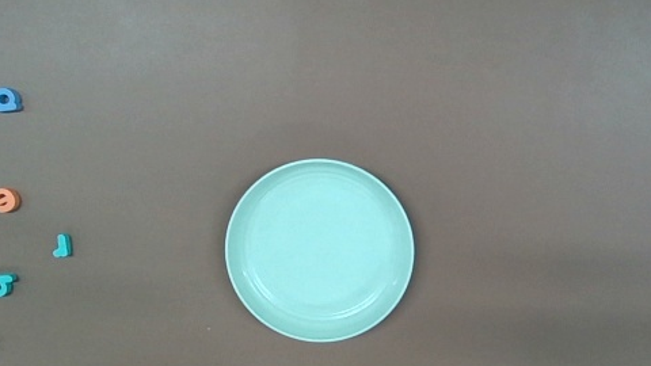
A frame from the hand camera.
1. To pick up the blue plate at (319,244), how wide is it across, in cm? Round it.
~20 centimeters
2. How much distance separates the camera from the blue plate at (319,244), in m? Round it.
~0.57 meters
